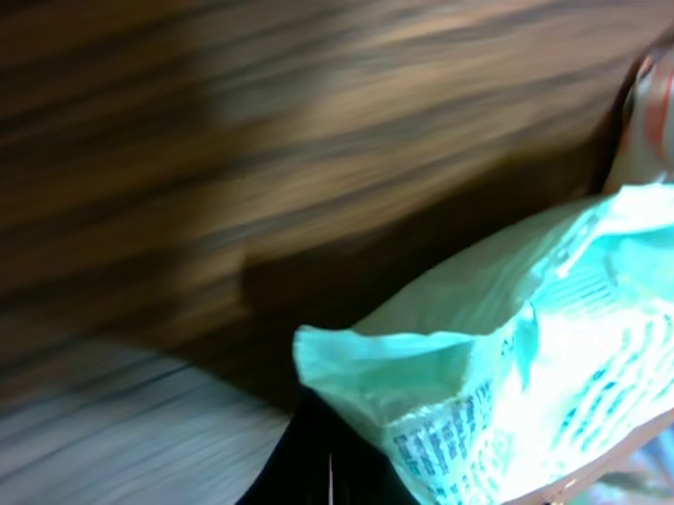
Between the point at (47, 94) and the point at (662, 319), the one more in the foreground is the point at (47, 94).
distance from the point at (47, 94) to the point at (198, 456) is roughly 7.1 centimeters
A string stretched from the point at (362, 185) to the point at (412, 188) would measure 1.0 centimeters.
